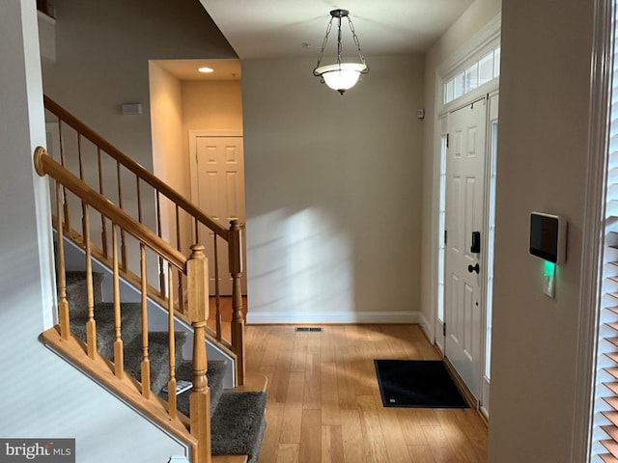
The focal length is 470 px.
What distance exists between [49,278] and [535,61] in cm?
216

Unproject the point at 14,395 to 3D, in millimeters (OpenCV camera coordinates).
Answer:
(-1327, 743, 2137)

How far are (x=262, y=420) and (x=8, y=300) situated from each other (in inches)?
58.3

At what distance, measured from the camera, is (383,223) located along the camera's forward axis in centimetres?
474

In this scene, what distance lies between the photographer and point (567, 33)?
4.54ft

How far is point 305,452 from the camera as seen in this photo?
266 cm

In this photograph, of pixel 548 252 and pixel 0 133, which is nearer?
pixel 548 252

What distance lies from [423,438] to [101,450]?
5.74 feet

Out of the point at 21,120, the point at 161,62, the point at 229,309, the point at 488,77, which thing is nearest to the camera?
the point at 21,120

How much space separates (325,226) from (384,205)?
62 centimetres

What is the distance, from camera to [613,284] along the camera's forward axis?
1.24m

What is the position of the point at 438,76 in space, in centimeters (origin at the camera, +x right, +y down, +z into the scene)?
(111, -132, 405)

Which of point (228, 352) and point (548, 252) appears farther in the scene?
point (228, 352)

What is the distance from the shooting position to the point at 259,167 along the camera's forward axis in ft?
15.3

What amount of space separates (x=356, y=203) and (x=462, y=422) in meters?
2.35

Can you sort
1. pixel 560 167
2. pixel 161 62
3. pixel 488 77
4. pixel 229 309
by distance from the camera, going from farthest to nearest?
1. pixel 229 309
2. pixel 161 62
3. pixel 488 77
4. pixel 560 167

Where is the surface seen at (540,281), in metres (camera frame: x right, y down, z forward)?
(0.78, 0.17, 1.59)

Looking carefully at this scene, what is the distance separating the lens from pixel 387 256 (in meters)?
4.79

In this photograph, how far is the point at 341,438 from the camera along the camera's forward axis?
9.18 ft

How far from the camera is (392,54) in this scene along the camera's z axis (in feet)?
14.7

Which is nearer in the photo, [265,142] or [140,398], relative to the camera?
[140,398]

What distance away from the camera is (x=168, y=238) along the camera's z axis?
16.5ft

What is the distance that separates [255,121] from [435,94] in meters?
1.71
